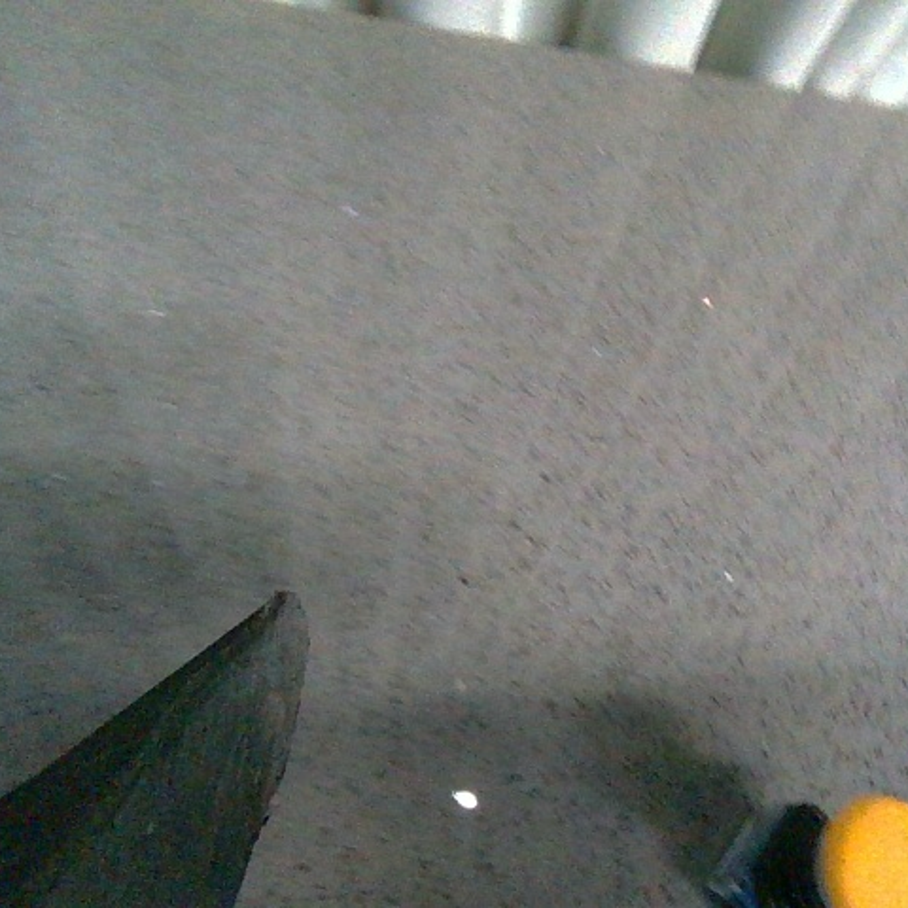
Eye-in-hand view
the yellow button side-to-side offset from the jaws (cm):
right 7.6
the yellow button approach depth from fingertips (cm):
3.4
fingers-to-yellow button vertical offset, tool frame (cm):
down 10.6
